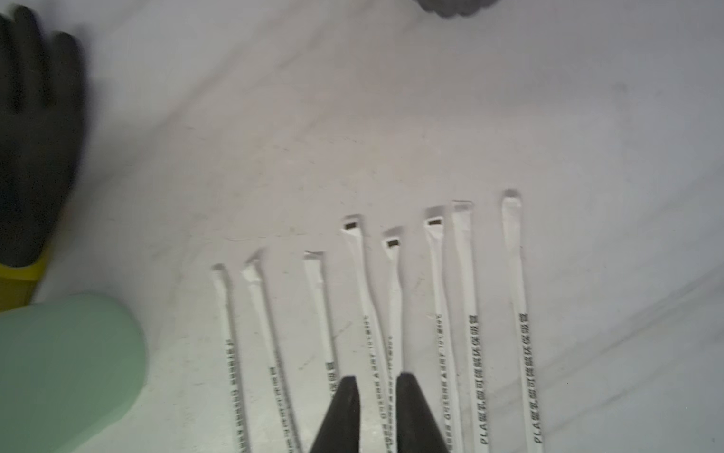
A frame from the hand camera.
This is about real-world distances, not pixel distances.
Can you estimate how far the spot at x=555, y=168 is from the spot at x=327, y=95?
7.4 inches
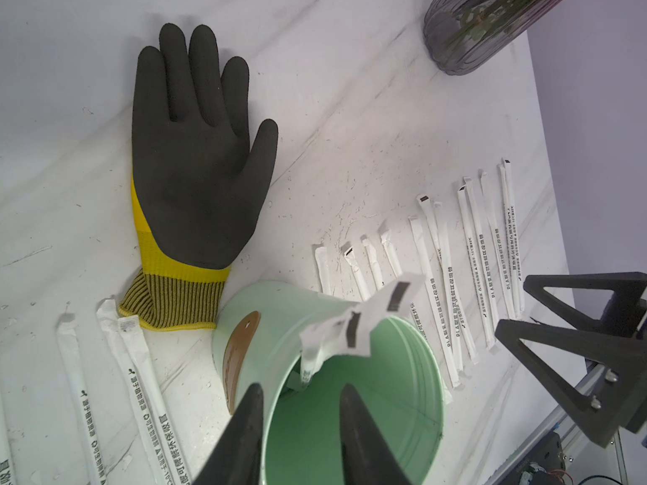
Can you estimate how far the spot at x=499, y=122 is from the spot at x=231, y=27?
16.5 inches
